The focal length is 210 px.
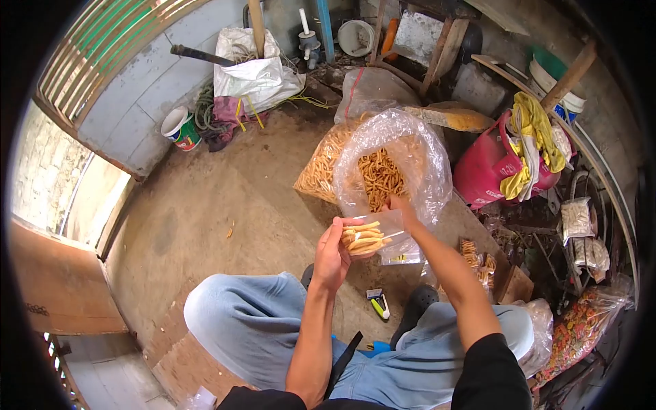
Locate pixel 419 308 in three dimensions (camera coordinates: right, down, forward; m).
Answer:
(0.289, 0.311, 0.593)

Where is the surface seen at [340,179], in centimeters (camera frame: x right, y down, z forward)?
(2.5, -8.6, 53.0)

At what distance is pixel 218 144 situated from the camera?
86.9 cm

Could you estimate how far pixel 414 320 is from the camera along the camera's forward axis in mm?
580

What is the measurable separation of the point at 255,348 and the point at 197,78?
1245 millimetres

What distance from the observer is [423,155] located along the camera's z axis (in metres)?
0.59

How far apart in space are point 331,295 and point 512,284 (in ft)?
2.50

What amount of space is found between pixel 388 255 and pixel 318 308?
0.31m

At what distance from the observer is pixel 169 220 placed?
2.646 feet

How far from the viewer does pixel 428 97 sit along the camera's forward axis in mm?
906

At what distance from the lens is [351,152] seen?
500mm

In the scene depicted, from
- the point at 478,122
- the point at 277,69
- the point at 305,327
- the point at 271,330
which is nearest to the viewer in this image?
the point at 271,330

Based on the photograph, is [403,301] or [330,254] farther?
[403,301]

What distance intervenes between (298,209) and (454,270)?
1.904 ft

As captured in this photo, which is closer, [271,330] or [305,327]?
[271,330]

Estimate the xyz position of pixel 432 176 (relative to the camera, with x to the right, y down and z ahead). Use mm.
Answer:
(282, -102, 532)

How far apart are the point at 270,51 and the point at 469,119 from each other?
0.84 metres

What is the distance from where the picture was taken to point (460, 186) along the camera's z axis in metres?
0.71

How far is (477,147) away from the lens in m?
0.53

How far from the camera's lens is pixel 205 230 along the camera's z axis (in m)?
0.79

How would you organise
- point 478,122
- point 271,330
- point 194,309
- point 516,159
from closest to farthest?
point 194,309
point 271,330
point 516,159
point 478,122

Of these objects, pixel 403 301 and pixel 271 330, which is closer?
pixel 271 330

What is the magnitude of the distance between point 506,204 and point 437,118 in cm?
62.1
